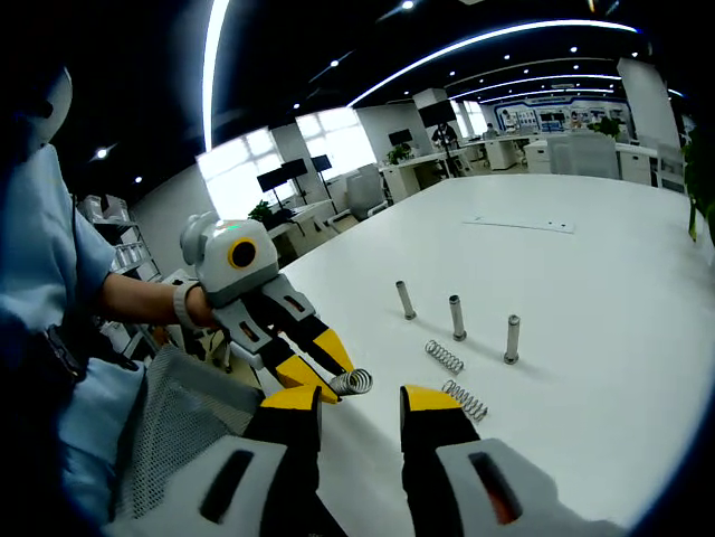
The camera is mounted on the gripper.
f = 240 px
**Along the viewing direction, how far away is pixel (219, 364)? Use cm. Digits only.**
176.5

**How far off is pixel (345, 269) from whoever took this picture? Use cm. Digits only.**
57.7

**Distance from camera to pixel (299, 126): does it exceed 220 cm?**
yes

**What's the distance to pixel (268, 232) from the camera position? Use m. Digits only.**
2.049

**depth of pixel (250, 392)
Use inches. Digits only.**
11.6

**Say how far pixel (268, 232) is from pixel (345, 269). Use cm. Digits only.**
173.5

